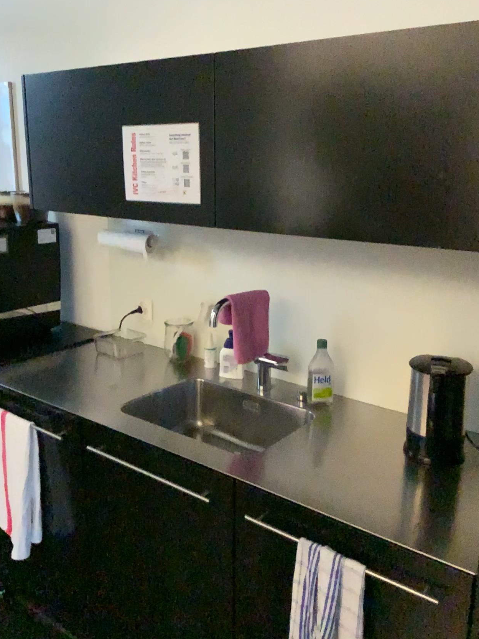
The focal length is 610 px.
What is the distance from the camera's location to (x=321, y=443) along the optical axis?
1.66 metres

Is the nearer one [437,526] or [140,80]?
[437,526]

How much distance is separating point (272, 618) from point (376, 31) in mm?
1475

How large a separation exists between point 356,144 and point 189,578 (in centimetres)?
115

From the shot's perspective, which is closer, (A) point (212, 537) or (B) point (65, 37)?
(A) point (212, 537)

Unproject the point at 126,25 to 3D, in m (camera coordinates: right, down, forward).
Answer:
(-0.41, -1.06, 2.17)

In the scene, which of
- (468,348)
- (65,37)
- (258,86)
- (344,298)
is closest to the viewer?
(258,86)

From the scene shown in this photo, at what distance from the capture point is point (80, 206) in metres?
1.98

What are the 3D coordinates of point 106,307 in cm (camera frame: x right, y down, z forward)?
(-55, -5, 255)

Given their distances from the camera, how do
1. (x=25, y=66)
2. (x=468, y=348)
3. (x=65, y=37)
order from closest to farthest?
(x=468, y=348) < (x=65, y=37) < (x=25, y=66)

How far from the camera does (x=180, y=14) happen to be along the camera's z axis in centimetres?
201

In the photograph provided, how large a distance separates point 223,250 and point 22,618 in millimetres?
1477

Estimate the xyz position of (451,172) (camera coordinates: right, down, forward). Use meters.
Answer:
(0.43, -0.30, 1.24)

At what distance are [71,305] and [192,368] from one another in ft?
2.51

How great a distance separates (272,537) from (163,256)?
1.21 metres

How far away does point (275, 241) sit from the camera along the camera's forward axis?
196 centimetres

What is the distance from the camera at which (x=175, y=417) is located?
79.8 inches

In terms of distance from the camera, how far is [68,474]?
184 cm

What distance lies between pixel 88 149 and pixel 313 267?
79cm

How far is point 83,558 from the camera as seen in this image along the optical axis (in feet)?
6.21

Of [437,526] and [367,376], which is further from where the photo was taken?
[367,376]

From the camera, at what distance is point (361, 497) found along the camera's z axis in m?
1.34

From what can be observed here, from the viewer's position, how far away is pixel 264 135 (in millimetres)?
1500
